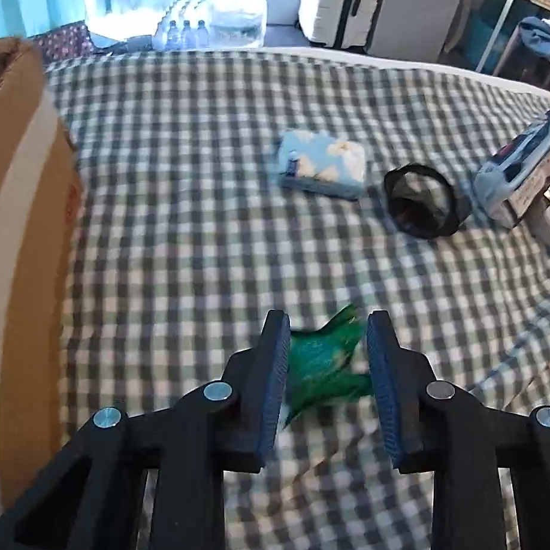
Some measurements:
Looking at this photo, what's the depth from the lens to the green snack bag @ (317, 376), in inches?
7.6
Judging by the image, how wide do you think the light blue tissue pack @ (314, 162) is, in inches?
2.9
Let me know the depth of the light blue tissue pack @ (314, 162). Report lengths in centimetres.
29.4
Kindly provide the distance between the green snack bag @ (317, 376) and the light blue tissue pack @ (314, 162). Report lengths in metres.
0.169
